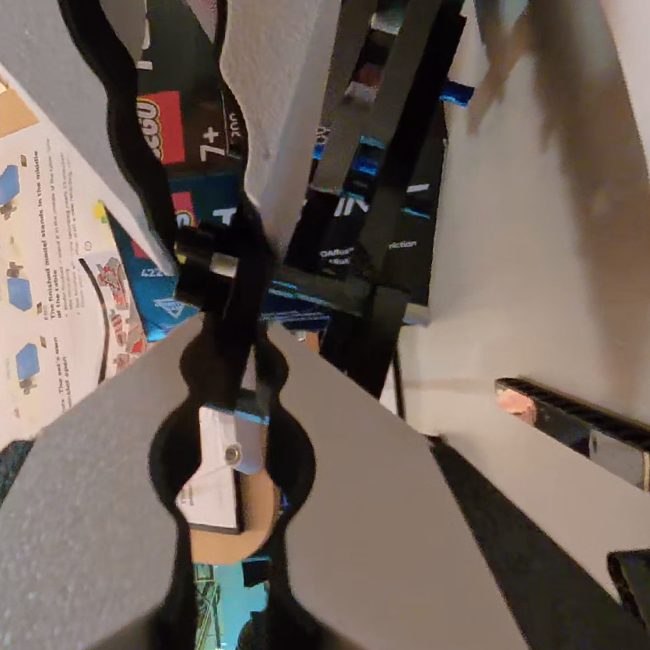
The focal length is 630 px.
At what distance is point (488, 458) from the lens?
24.0 centimetres

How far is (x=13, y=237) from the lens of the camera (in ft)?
1.470

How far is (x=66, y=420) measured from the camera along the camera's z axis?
94 millimetres

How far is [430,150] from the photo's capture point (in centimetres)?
26.6

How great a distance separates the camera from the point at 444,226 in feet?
0.913

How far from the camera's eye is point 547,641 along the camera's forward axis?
6.9 centimetres
